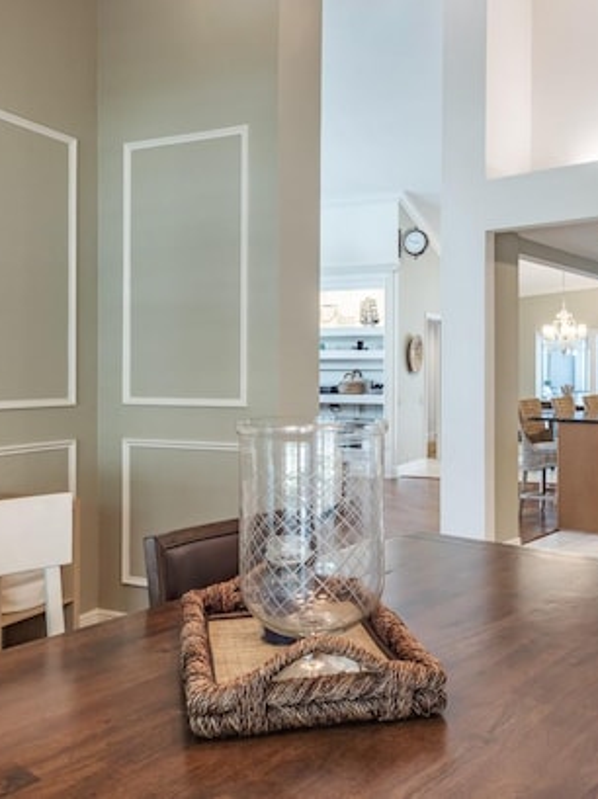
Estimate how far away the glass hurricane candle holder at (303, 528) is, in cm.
107.3
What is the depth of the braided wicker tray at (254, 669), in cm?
91.2
